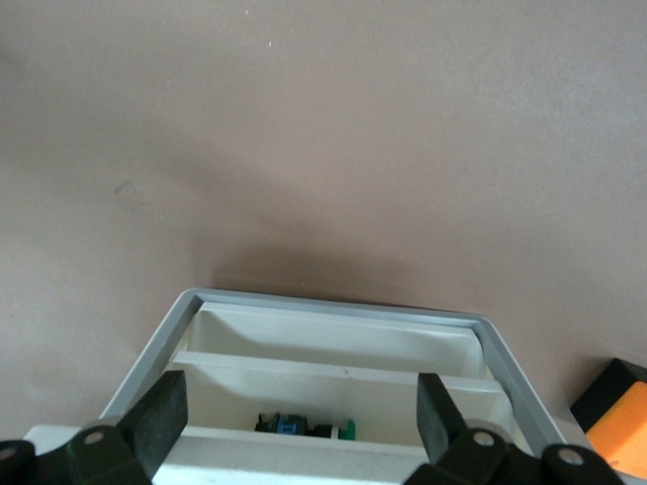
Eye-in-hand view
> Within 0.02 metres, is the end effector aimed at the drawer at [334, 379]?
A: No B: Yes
A
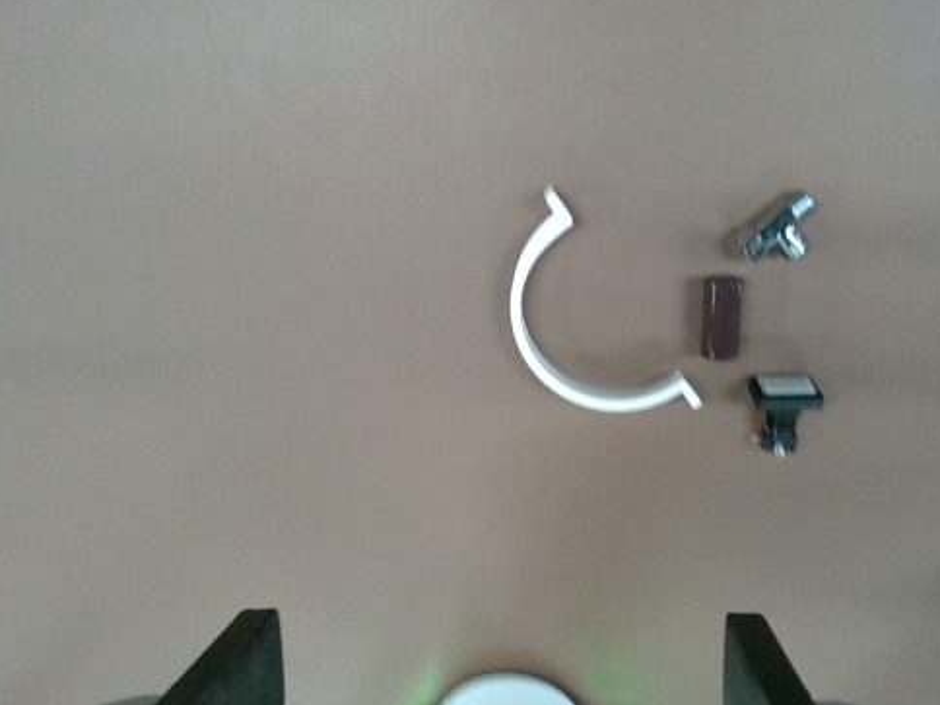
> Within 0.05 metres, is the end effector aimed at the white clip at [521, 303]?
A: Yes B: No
B
